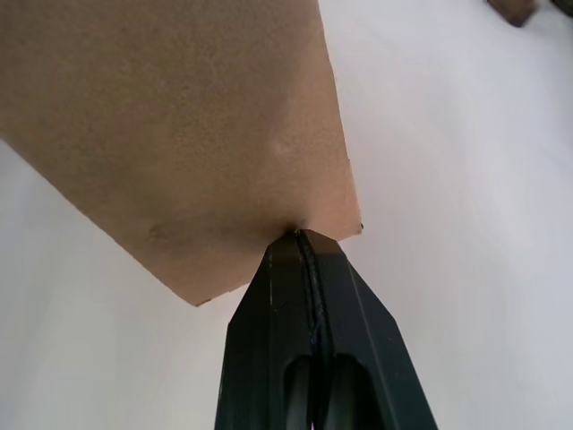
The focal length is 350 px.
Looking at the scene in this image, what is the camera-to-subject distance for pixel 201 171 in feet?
0.241

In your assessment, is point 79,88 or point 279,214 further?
point 279,214

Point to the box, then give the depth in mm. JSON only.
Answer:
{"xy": [178, 116], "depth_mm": 64}

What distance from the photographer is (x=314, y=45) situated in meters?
0.065

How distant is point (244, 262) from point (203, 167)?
0.036 metres

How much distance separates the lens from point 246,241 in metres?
0.092

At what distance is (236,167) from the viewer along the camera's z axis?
0.247 feet

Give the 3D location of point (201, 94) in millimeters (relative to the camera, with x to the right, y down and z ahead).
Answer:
(-14, -22, 63)

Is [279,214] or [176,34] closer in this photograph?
[176,34]

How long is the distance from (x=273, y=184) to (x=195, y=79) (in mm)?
29

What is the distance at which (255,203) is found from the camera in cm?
8.3

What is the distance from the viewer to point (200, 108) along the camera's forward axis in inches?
2.56

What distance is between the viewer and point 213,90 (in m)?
0.064

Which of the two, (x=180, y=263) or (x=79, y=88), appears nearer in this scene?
(x=79, y=88)

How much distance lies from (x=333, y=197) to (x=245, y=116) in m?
0.035

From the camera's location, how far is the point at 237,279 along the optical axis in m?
0.107

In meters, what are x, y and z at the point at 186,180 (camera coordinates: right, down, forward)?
(-0.020, -0.007, 0.074)
